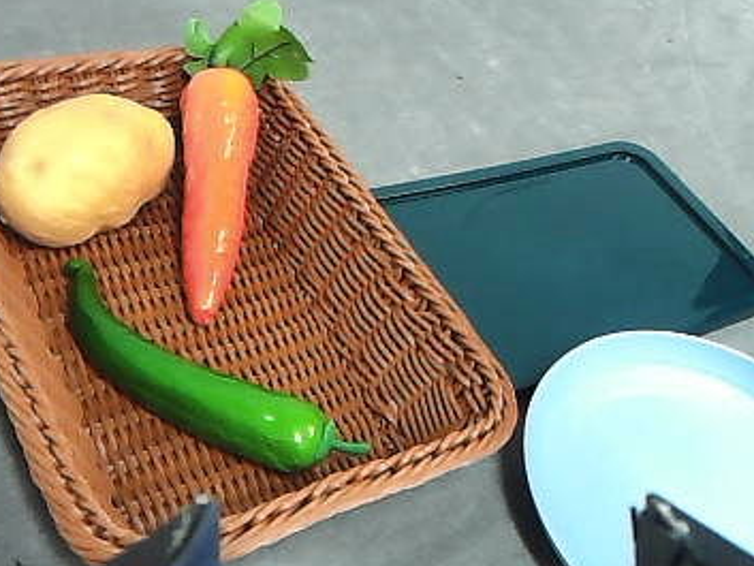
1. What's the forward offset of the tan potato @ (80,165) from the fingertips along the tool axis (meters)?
0.331
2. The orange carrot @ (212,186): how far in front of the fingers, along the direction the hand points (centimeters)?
35.6
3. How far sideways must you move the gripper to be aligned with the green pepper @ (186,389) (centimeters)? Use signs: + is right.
-10.3
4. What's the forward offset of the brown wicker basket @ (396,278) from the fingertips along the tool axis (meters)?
0.324
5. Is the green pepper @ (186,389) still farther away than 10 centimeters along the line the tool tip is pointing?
Yes.
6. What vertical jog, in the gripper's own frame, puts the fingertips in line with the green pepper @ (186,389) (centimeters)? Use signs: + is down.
9.4
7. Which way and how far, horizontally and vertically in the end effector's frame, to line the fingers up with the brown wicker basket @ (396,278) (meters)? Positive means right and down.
[-0.016, 0.064]
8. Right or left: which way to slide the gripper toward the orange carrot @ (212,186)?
left
